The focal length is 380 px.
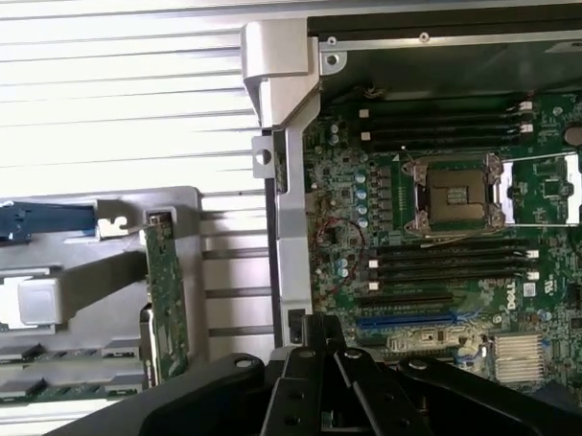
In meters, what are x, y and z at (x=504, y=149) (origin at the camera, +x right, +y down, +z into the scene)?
(0.204, -0.065, 0.357)

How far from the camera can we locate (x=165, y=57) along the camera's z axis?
370 mm

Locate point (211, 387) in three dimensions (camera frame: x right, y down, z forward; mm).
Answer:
(-19, 41, 91)

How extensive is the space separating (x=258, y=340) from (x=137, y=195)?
0.616 feet

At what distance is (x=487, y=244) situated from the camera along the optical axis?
358 millimetres

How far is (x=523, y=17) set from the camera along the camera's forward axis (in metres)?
0.20

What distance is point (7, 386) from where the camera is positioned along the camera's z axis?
0.36 meters

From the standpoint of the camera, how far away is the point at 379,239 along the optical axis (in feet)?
1.18

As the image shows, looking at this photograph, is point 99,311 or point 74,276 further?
point 99,311

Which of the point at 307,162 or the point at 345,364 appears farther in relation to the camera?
the point at 307,162

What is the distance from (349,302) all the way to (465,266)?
0.12 meters

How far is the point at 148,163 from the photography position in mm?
373

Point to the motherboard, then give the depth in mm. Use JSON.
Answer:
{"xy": [436, 227], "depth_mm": 359}

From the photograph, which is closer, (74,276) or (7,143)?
(74,276)

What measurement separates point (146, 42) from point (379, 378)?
38.4cm

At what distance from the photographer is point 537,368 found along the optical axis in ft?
1.18

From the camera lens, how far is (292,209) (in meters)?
0.22

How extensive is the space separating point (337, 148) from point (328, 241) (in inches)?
3.52
